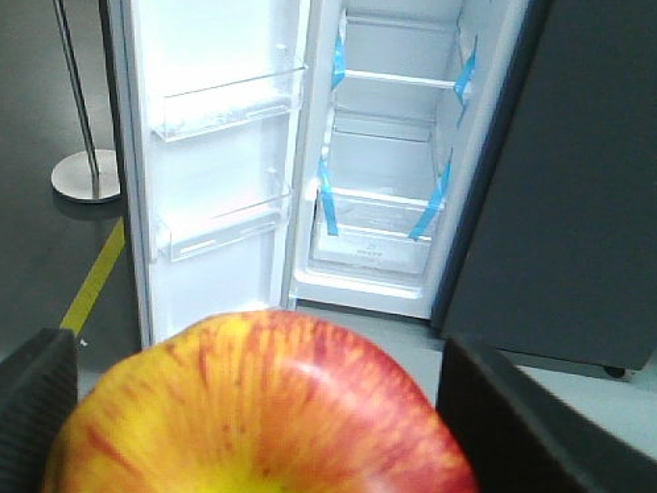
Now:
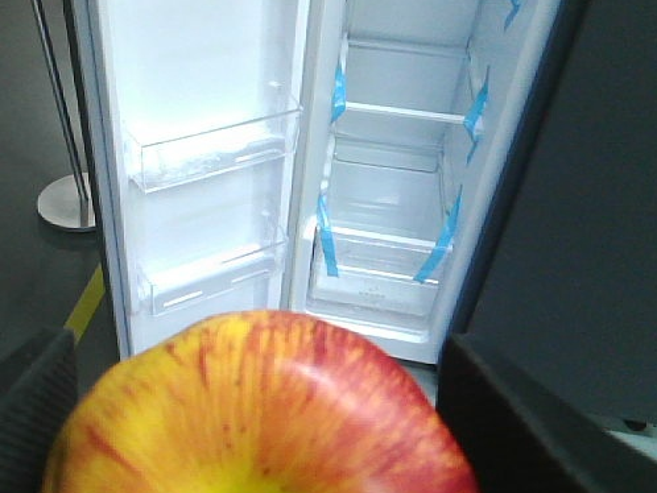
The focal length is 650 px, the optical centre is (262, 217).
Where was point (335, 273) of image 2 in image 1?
[335, 232]
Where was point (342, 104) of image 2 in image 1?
[341, 72]
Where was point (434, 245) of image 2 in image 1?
[427, 204]
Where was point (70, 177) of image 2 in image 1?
[83, 153]
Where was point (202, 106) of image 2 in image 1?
[216, 65]
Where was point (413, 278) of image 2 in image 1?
[408, 236]
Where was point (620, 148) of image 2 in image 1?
[594, 103]
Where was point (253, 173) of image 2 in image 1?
[262, 131]
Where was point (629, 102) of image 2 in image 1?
[601, 60]
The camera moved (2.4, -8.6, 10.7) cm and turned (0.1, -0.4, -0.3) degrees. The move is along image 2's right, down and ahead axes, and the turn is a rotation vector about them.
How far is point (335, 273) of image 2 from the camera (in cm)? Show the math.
Same point in image 1: (335, 232)
Lens distortion: small
With the camera's turn undone = (335, 232) rotated by (-0.1, 0.4, 0.3) degrees = (340, 234)
Shift in y = 234 - 273 = -39 px
Pixels from centre = 234 - 217 = 17 px
Depth = (focal length * move down - pixels from centre * move ahead) / shift = (650 * (-8.6) - 17 * 10.7) / (-39) = (-5590 - 181.9) / (-39) = -5771.9 / (-39) = 148.0 cm
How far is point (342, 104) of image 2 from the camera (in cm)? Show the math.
Same point in image 1: (341, 72)
Lens distortion: small
With the camera's turn undone = (341, 72) rotated by (-0.1, 0.4, 0.3) degrees = (346, 73)
Shift in y = 73 - 104 = -31 px
Pixels from centre = 73 - 217 = -144 px
Depth = (focal length * move down - pixels from centre * move ahead) / shift = (650 * (-8.6) - (-144) * 10.7) / (-31) = (-5590 - (-1540.8)) / (-31) = -4049.2 / (-31) = 130.6 cm
